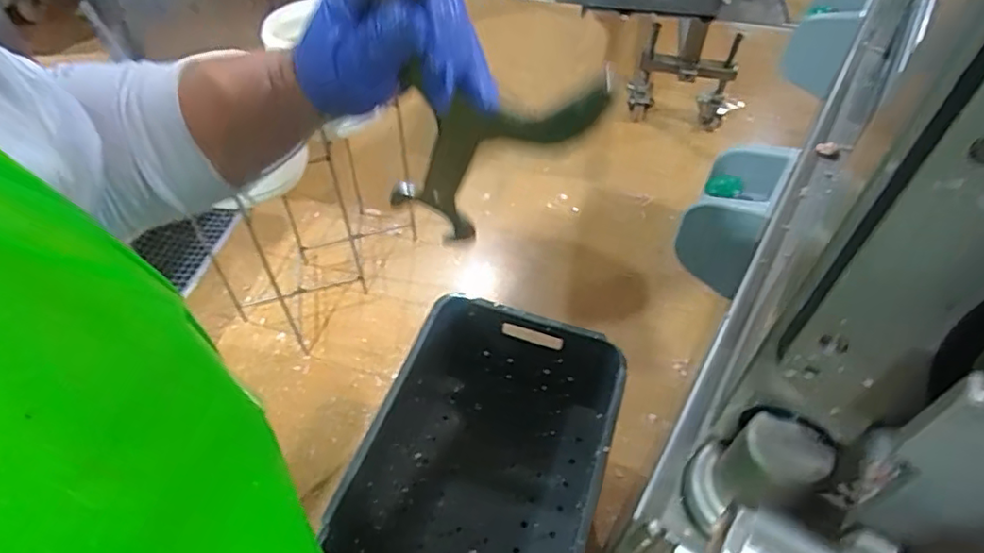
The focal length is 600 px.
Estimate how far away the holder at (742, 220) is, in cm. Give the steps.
Opposite edges: (787, 147), (719, 295)
Actual size ≈ 22.1 cm
Size in pixels = √((787 - 719)² + (295 - 147)²) = 163 px
Distance from the camera = focal length × actual size / size in pixels = 600 × 22.1 / 163 = 81.3 cm
